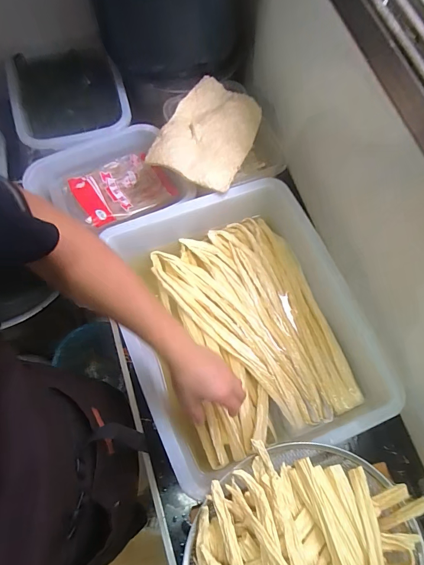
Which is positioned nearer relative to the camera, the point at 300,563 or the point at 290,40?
the point at 300,563

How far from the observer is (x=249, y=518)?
0.356m

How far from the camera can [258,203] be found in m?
0.718

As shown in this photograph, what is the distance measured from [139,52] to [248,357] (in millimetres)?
705

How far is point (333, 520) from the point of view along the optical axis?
0.352 m

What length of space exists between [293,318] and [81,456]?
0.439 metres

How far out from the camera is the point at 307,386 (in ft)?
1.908

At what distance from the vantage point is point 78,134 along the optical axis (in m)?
0.758

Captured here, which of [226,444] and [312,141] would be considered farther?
[312,141]

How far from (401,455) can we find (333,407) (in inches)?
7.21

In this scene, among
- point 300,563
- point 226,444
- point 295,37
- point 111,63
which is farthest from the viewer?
point 111,63

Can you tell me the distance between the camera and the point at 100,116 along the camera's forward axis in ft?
2.557

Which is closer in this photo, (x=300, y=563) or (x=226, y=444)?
(x=300, y=563)

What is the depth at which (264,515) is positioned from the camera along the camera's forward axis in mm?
354

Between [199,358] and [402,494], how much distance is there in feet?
1.020

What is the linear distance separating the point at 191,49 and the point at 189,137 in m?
0.224

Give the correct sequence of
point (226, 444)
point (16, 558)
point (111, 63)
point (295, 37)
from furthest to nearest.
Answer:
point (111, 63) > point (295, 37) > point (226, 444) > point (16, 558)

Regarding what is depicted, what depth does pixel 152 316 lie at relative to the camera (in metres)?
0.419

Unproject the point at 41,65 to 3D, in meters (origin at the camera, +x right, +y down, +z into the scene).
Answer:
(-0.356, -0.434, 0.853)

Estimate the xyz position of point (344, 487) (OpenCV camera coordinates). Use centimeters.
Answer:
(17.0, 26.5, 37.6)

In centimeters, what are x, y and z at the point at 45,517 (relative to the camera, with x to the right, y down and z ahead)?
(-14.0, 20.1, 25.6)

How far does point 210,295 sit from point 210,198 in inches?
7.11

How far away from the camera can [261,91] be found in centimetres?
82.5
